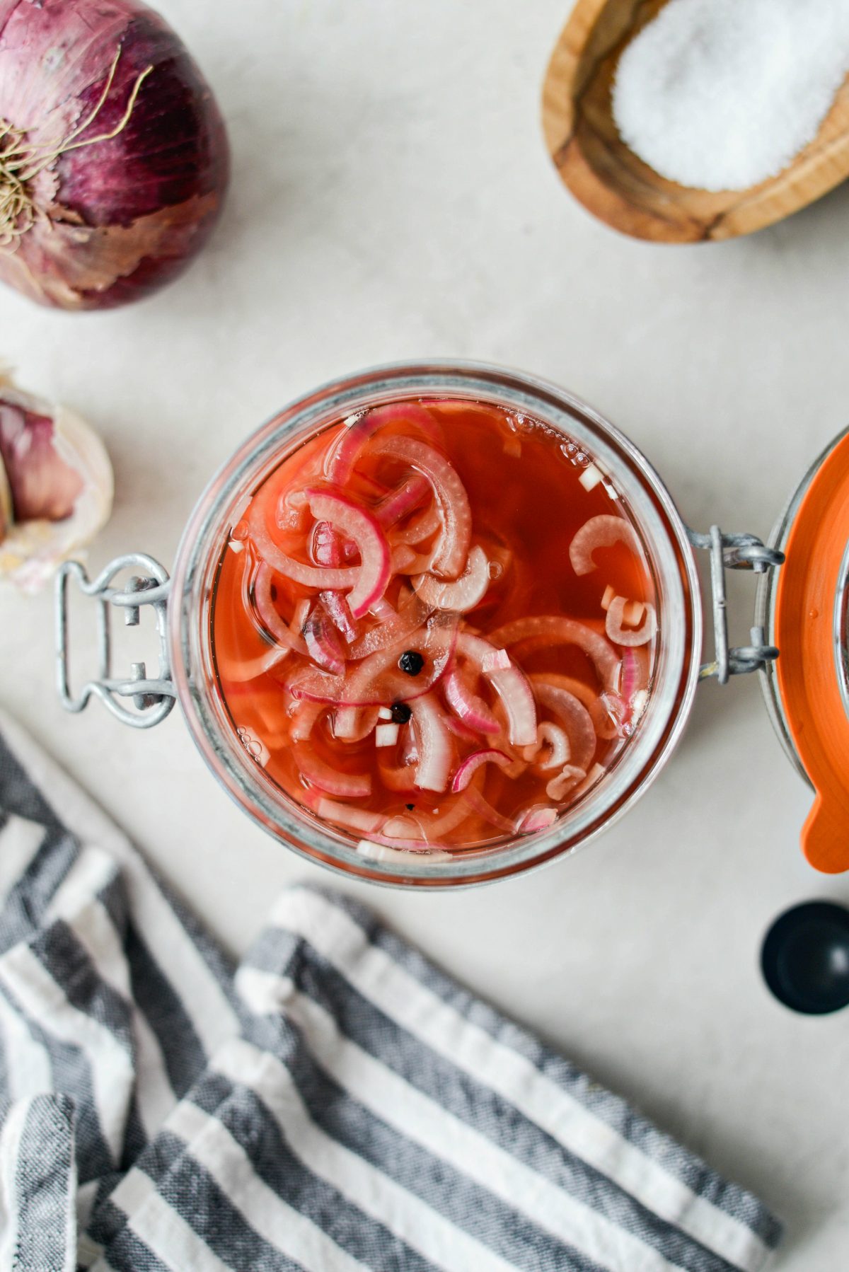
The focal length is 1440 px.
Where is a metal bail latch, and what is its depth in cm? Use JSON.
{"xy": [130, 604], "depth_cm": 28.3}
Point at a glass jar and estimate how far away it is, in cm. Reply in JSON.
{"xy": [247, 755], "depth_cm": 28.6}
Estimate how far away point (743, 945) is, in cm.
34.3
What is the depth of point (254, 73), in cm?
34.3
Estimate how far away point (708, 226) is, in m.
0.317
